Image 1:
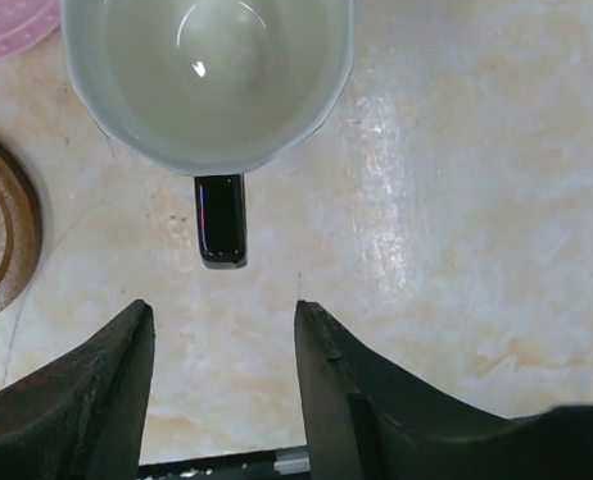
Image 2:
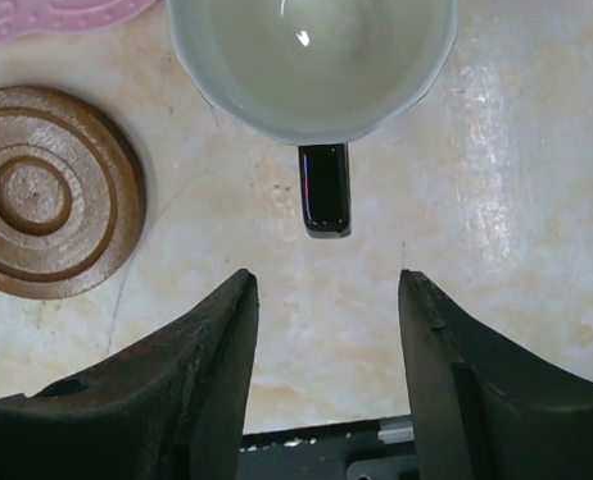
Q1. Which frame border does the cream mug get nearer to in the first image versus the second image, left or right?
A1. Left.

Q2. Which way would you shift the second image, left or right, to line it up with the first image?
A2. Left.

